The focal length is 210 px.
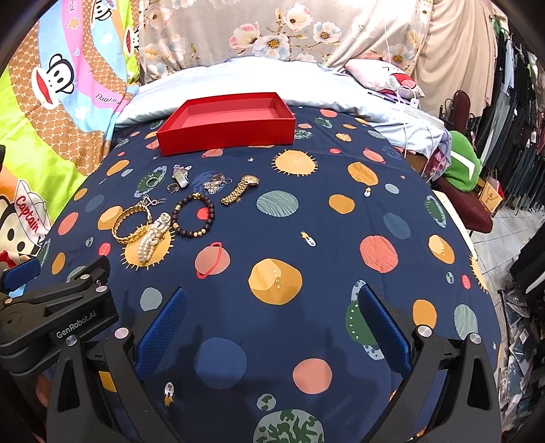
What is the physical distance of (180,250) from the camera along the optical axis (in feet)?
0.666

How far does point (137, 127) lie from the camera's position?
0.473 metres

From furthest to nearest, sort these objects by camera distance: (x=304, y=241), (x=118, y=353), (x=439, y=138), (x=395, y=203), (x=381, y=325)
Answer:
(x=439, y=138) > (x=395, y=203) > (x=304, y=241) > (x=381, y=325) > (x=118, y=353)

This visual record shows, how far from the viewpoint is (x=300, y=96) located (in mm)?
509

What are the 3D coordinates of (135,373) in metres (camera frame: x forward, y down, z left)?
(0.045, 0.047, 0.045)

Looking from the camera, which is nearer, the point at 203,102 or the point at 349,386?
the point at 349,386

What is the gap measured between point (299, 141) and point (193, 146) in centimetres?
19.1

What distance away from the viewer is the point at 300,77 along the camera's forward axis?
31.99 inches

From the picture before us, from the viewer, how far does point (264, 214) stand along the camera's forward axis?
0.240 meters

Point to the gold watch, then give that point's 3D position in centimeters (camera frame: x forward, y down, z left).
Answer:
(240, 190), at (25.8, -4.8, 4.2)

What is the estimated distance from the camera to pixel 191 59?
89.7 cm

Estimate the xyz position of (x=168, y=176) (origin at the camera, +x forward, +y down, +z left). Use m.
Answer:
(0.290, -0.082, 0.163)

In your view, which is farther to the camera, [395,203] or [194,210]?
[395,203]

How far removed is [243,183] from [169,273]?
0.464 ft

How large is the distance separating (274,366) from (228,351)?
37 mm

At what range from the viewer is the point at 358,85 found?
0.861m

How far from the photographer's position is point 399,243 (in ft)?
0.707

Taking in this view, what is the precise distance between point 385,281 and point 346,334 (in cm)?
7.0
